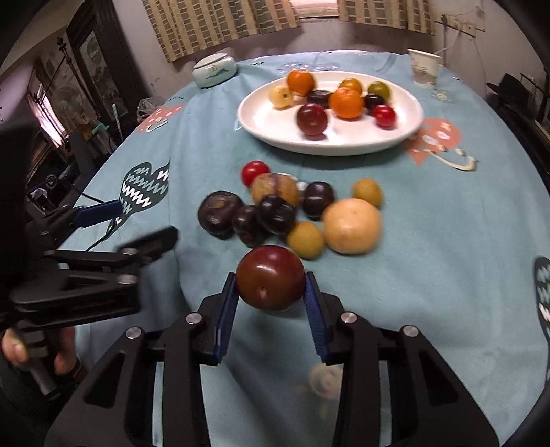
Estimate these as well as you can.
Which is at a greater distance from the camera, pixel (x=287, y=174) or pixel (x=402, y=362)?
pixel (x=287, y=174)
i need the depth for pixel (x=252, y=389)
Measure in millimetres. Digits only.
109
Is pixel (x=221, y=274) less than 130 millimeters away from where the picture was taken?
No
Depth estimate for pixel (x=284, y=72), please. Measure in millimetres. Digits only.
430
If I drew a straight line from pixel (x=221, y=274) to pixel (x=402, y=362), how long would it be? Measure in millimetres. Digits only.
144
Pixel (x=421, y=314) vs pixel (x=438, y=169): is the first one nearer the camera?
Yes
